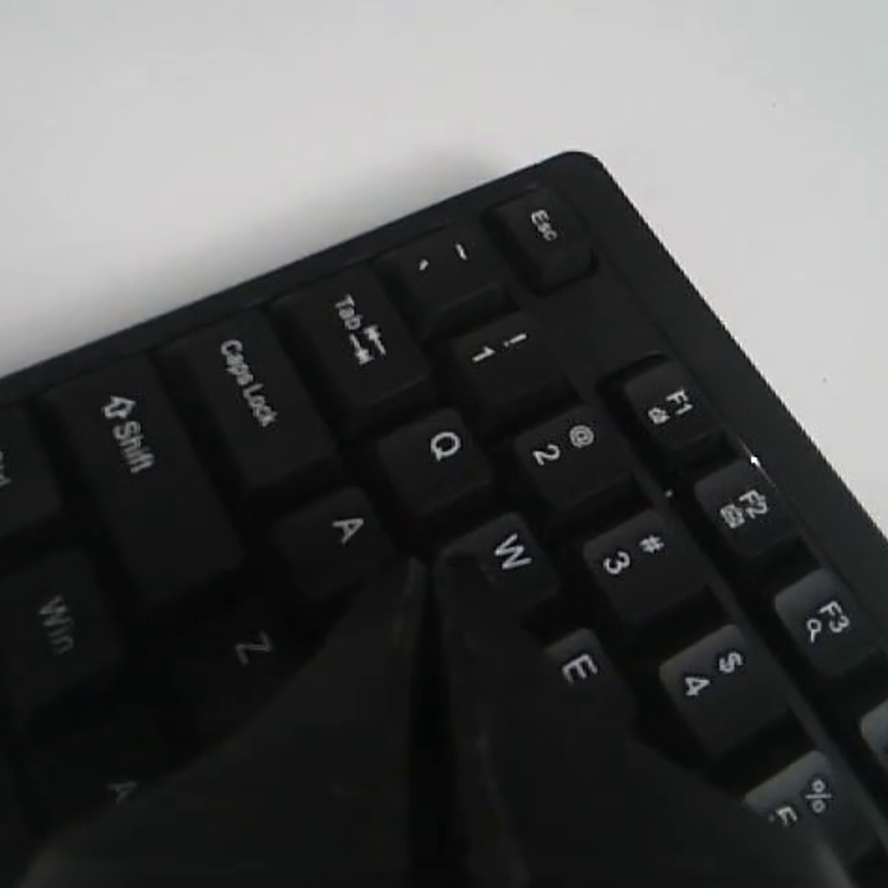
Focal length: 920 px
(1) In the image from the wrist camera, what shift lines the gripper up on the keyboard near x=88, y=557?
Solution: left: 4.7 centimetres, then up: 1.0 centimetres
(2) Approach-axis distance from fingertips to the keyboard, please.
Solution: 1.3 centimetres
